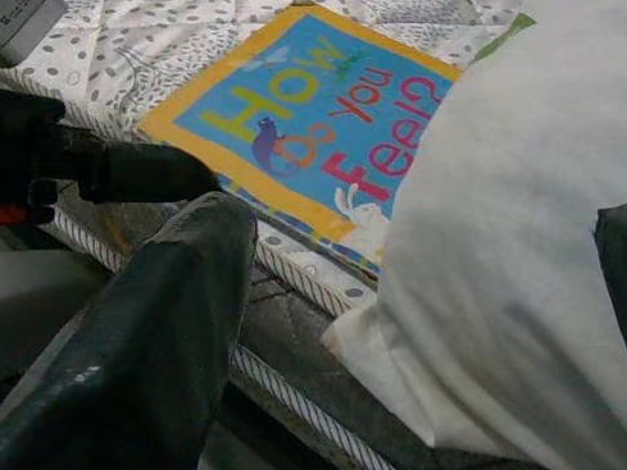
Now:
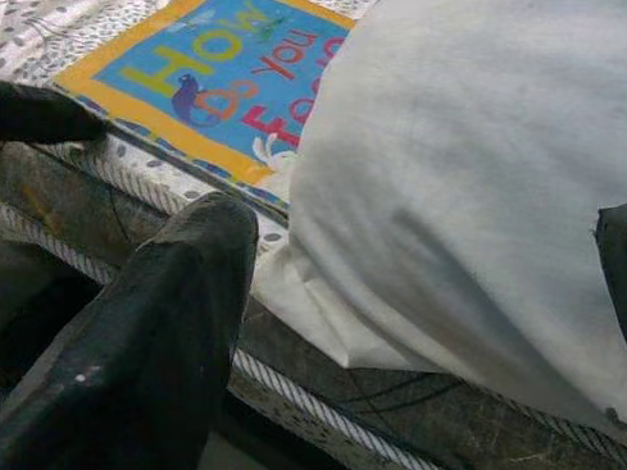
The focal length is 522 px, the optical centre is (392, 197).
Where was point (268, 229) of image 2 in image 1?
[349, 285]
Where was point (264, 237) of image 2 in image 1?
[345, 291]
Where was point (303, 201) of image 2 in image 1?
[396, 269]
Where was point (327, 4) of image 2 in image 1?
[407, 40]
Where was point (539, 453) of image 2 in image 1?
out of view
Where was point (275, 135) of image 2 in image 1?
[356, 185]
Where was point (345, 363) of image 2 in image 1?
[430, 441]
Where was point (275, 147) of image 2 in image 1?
[356, 199]
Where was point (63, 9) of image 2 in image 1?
[151, 38]
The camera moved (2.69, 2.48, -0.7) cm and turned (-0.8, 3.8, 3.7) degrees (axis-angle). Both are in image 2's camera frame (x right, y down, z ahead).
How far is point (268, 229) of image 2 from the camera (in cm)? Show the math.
Match in image 1: (349, 285)
Lens distortion: small
With the camera's turn undone = (349, 285) rotated by (0.8, -3.8, -3.7) degrees = (320, 282)
Parallax in y = 282 − 229 = 53 px
Pixels from centre = 282 − 197 = 85 px
Depth = (focal length × move down − pixels from centre × move ahead) / parallax = (522 × 2.48 − 85 × (-0.7)) / 53 = (1294.56 − (-59.5)) / 53 = 1354.06 / 53 = 25.5 cm
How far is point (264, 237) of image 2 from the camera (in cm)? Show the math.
Match in image 1: (345, 291)
Lens distortion: small
With the camera's turn undone = (345, 291) rotated by (0.8, -3.8, -3.7) degrees = (316, 288)
Parallax in x = 316 − 264 = 52 px
Pixels from centre = 316 − 392 = -76 px
Depth = (focal length × move right − pixels from centre × move ahead) / parallax = (522 × 2.69 − (-76) × (-0.7)) / 52 = (1404.18 − 53.2) / 52 = 1350.98 / 52 = 26.0 cm
